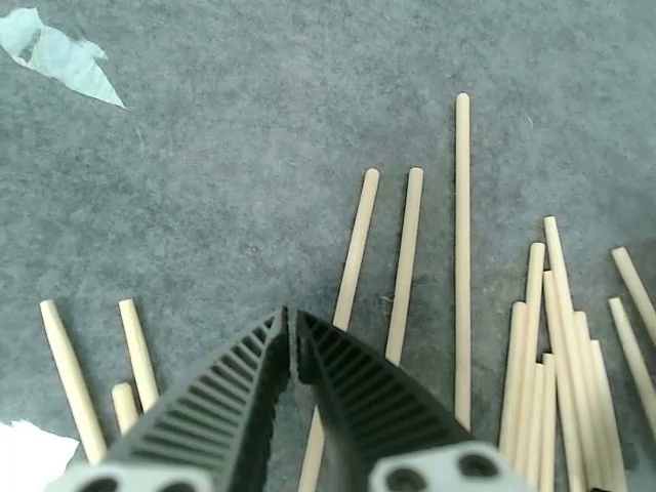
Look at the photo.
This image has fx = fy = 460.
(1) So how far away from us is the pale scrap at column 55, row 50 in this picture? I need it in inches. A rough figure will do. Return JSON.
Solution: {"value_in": 6}
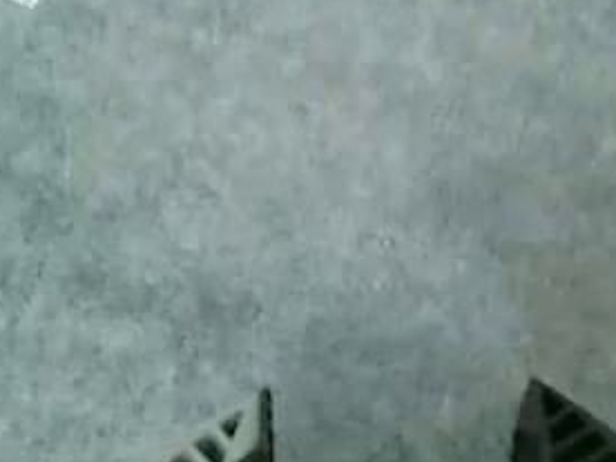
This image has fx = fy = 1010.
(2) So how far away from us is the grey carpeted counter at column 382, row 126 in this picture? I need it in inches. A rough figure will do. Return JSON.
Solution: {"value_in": 7}
